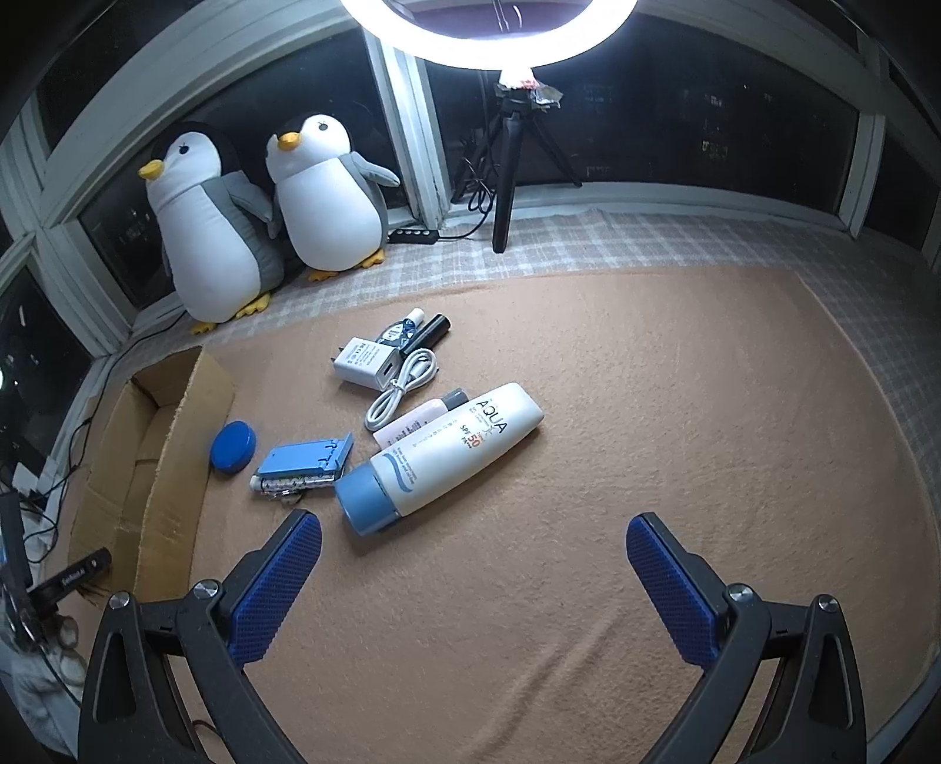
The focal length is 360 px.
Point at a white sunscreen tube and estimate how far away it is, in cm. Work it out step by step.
Location: (433, 460)
Endpoints: (344, 511), (533, 401)
Size in the image = sqrt((533 - 344)^2 + (511 - 401)^2) = 219 px
True size ≈ 14.1 cm
Distance from the camera = focal length * true size / size in the image = 360 * 14.1 / 219 = 23.2 cm
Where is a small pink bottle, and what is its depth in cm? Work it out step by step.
Location: (413, 420)
Endpoints: (376, 441), (464, 391)
Size in the image = sqrt((464 - 376)^2 + (441 - 391)^2) = 101 px
True size ≈ 7.1 cm
Distance from the camera = focal length * true size / size in the image = 360 * 7.1 / 101 = 25.3 cm
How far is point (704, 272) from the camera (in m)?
0.326
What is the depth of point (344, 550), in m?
0.219
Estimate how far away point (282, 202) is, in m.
0.335
